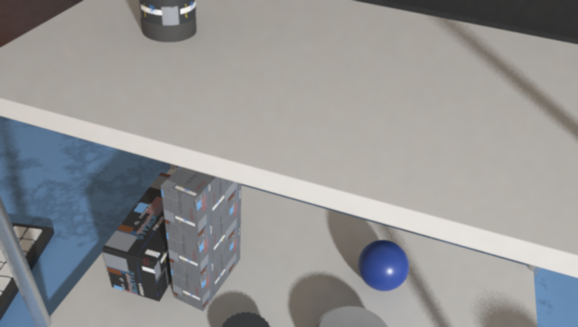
the ball at [383, 265] z distance from camera	0.568m
camera-to-box at [201, 233] distance	0.488m
closer to viewer pixel [341, 62] vs pixel [311, 314]	pixel [341, 62]
farther from lens, pixel [357, 116] or pixel [24, 234]	pixel [24, 234]
pixel [156, 314] z distance from camera	0.558m
